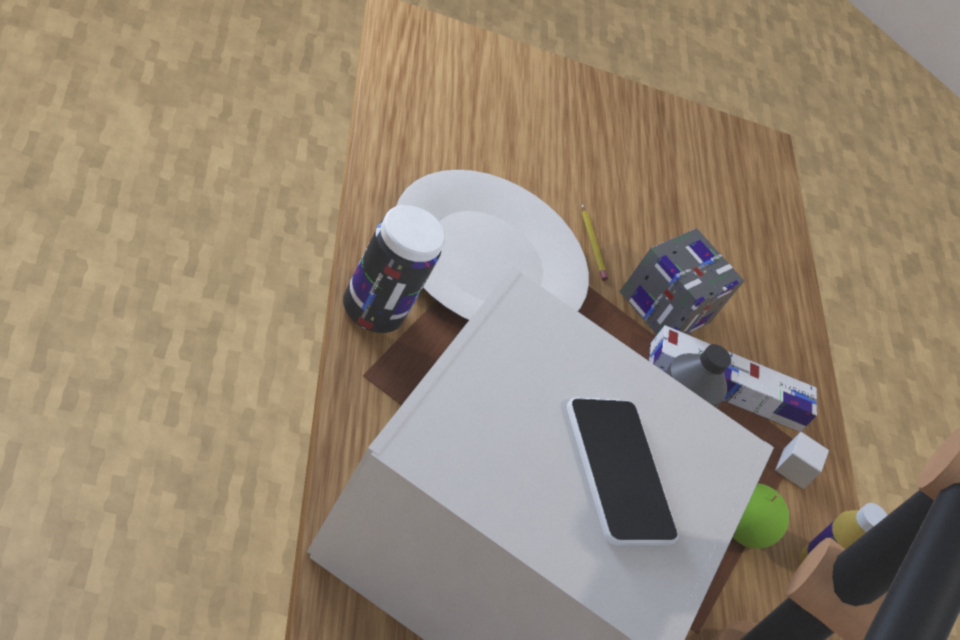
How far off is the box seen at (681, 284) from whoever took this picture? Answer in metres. 1.60 m
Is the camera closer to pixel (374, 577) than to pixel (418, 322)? Yes
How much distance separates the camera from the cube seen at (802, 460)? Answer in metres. 1.56 m
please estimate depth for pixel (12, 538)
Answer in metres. 2.21 m
